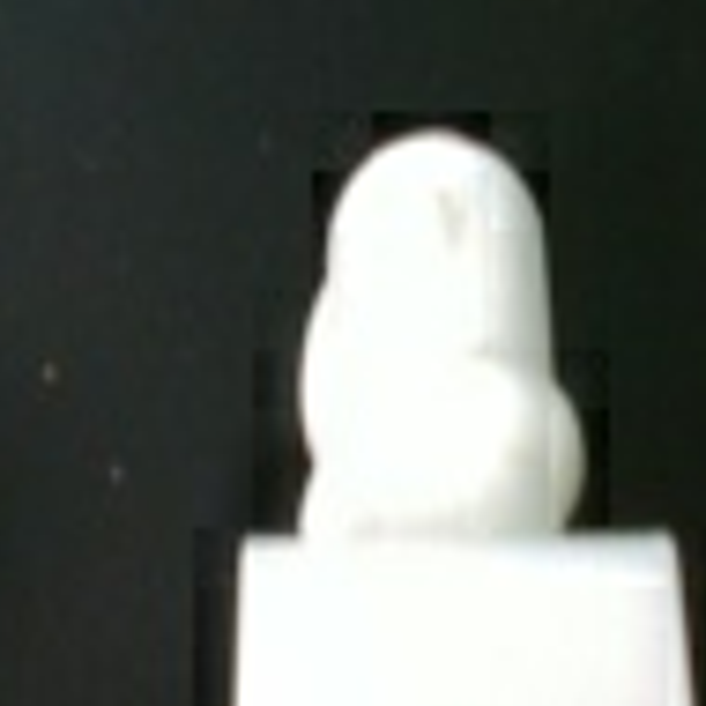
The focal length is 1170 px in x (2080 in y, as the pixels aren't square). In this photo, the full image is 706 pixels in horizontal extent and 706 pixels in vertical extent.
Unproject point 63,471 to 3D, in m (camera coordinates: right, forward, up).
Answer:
(-0.027, 0.112, -0.006)

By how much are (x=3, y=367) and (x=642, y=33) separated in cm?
7.0

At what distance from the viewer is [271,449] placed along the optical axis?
4.44 inches

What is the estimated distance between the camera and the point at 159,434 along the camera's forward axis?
113 mm

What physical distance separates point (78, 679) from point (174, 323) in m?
0.023

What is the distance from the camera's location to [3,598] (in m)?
0.108

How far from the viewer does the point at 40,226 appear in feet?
0.398

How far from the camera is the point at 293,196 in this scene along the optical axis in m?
0.122

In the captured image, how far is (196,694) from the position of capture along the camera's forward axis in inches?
4.13

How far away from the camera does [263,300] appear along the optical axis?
0.118 m

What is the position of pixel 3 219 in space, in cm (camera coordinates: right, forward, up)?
(-3.6, 12.2, 0.8)

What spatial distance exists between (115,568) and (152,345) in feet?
0.046

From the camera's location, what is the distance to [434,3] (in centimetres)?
13.0

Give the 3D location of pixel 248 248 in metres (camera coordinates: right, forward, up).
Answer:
(-0.011, 0.120, 0.006)

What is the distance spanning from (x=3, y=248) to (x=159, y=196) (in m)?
0.016

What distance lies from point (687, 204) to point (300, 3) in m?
0.044

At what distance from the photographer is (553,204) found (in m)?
0.121
